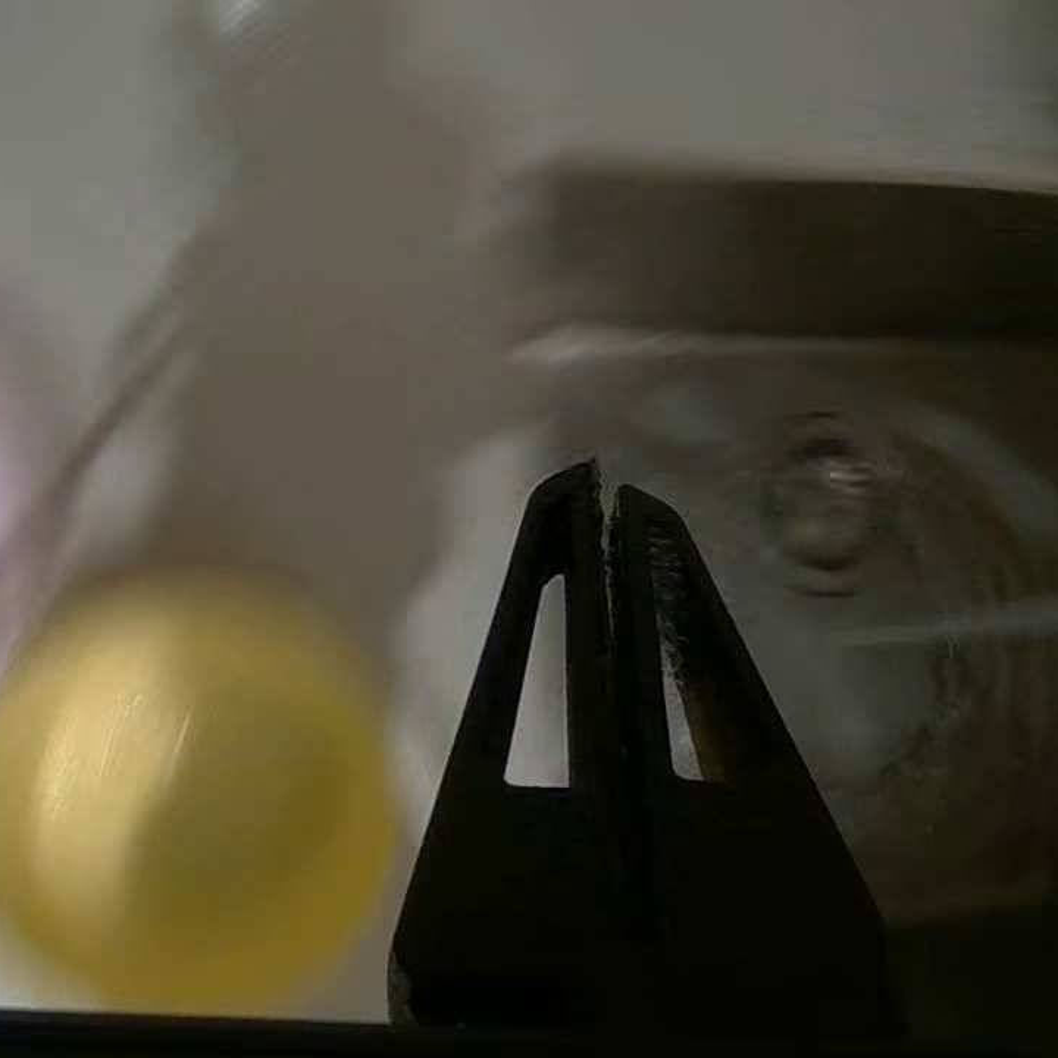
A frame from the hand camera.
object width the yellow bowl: 14 cm
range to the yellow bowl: 32 cm
